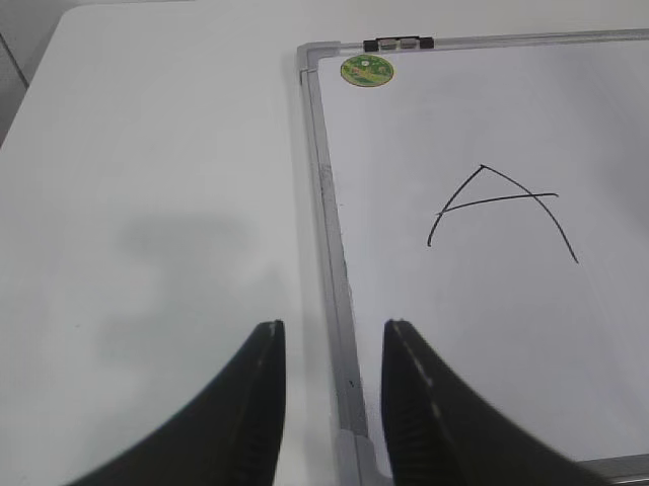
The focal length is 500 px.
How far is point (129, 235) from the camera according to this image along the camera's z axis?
416 mm

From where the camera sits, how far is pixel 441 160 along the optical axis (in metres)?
0.470

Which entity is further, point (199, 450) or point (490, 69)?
point (490, 69)

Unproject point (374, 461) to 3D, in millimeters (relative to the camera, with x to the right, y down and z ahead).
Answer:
(30, 142, 304)

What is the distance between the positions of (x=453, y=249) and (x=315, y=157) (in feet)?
0.511

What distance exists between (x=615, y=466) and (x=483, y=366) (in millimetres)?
92

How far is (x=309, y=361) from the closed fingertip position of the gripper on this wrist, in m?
0.236

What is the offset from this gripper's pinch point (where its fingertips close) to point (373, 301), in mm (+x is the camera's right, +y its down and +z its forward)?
(35, 25, 255)

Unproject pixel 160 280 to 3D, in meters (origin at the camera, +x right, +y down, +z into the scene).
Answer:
(-0.127, 0.042, 0.388)

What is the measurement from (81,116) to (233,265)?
248 mm

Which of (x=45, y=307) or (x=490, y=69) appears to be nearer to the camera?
(x=45, y=307)

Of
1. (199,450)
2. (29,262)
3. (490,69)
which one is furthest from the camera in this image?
(490,69)

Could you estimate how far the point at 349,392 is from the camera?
32.9 centimetres

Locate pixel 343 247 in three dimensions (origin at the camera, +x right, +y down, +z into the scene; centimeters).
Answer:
(1.5, 1.7, 40.6)

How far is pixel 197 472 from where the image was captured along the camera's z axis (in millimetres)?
63

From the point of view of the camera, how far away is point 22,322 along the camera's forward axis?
36.5 cm

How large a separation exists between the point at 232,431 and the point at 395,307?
309 millimetres

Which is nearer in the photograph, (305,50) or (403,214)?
(403,214)

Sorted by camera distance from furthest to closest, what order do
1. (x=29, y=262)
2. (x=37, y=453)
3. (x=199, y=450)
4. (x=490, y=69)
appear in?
(x=490, y=69), (x=29, y=262), (x=37, y=453), (x=199, y=450)

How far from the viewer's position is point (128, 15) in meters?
0.626

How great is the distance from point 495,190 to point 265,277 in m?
0.219

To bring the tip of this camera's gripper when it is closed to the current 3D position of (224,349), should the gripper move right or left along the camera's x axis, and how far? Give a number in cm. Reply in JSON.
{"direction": "left", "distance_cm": 7.3}

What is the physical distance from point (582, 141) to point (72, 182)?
0.479 metres

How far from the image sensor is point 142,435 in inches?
12.50

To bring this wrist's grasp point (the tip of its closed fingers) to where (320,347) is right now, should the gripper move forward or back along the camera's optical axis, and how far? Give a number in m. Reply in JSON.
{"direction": "forward", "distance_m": 0.233}

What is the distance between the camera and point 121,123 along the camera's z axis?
0.502 m

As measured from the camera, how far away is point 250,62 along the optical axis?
0.569 meters
